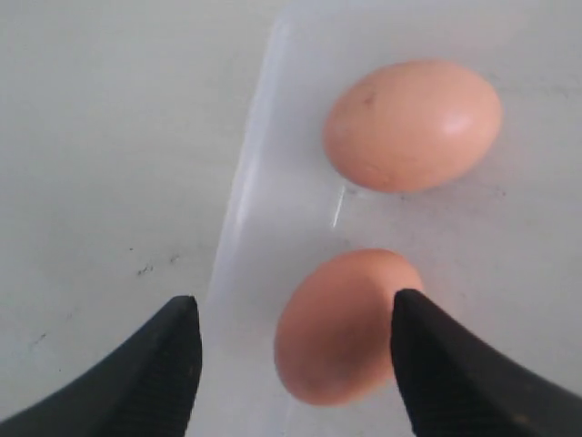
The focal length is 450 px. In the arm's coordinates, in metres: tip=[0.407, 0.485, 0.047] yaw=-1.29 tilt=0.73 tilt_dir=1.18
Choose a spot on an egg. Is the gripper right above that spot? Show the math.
Egg: pixel (332, 337)
Spot straight below the gripper: (337, 313)
Offset right in the image: about -0.001 m
Offset up in the image: about -0.007 m
Image right, in the arm's axes = (cos(yaw), sin(yaw)) = (cos(-1.29), sin(-1.29)) = (0.277, -0.961)
Image up, in the arm's axes = (-sin(yaw), cos(yaw)) = (0.961, 0.277)
Move = offset right * image right + offset up * image up = -0.001 * (0.277, -0.961) + (-0.007) * (0.961, 0.277) = (-0.007, -0.001) m
New position = tip + move = (0.407, 0.485) + (-0.007, -0.001) = (0.400, 0.484) m
Distance to move = sqrt((-0.007)^2 + (-0.001)^2) = 0.007 m
Lined up (within 0.02 m)? 0.007 < 0.02, so yes
